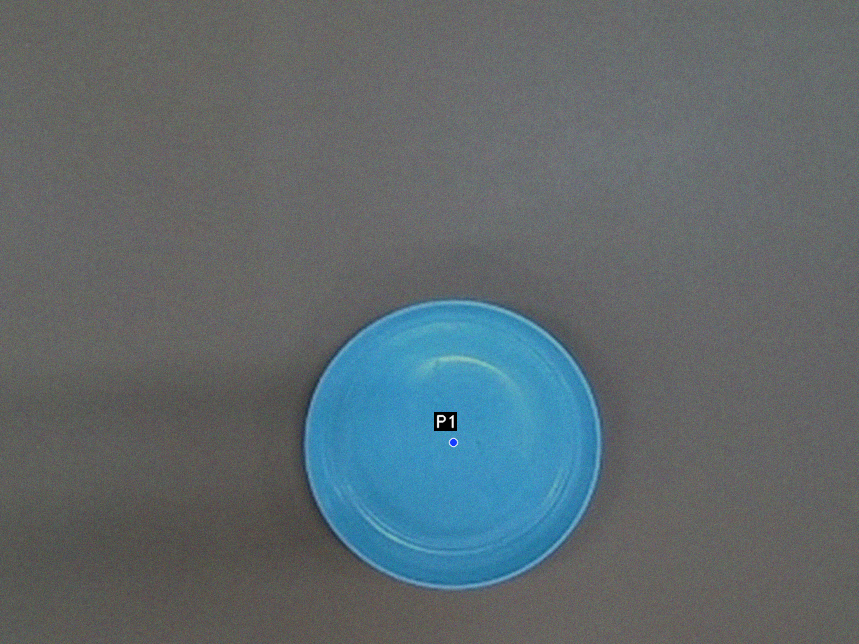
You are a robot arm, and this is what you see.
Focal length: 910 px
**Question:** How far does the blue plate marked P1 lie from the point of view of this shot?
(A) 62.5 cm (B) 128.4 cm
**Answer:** A

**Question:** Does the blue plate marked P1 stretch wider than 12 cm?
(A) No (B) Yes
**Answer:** B

